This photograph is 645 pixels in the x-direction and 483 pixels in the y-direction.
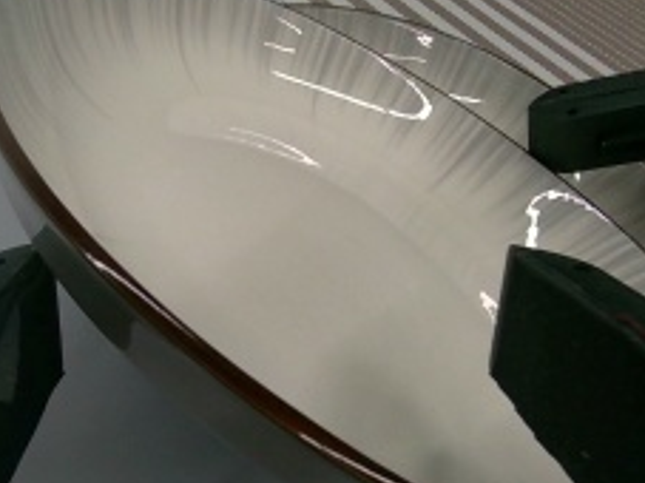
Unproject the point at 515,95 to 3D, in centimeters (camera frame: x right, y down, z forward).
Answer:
(7.1, -5.5, 24.9)

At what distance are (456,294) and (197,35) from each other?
118mm

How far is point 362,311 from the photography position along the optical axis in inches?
7.38

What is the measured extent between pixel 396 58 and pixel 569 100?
65 millimetres

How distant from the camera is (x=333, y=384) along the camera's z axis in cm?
16.2

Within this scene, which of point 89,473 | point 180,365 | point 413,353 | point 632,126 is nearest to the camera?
point 180,365

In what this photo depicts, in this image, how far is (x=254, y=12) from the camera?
0.694 ft

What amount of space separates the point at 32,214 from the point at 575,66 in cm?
34.8

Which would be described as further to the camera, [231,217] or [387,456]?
[231,217]

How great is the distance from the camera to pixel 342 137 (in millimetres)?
225

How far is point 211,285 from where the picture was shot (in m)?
0.166

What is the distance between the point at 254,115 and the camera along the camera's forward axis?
0.695 ft

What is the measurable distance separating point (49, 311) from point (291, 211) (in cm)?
11.8

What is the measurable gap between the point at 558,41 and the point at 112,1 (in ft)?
0.948

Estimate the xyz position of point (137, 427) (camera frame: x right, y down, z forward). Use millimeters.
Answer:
(-46, 47, 148)

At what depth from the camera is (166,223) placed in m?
0.169

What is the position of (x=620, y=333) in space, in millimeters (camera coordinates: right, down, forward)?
(35, 11, 79)

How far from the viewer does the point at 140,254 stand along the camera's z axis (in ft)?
0.508

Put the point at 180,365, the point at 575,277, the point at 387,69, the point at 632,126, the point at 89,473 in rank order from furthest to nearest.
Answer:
the point at 387,69 → the point at 632,126 → the point at 89,473 → the point at 575,277 → the point at 180,365

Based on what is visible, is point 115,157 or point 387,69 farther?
point 387,69

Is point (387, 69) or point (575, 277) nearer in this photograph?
point (575, 277)

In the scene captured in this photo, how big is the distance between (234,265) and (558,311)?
0.102m

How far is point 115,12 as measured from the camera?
0.166 metres
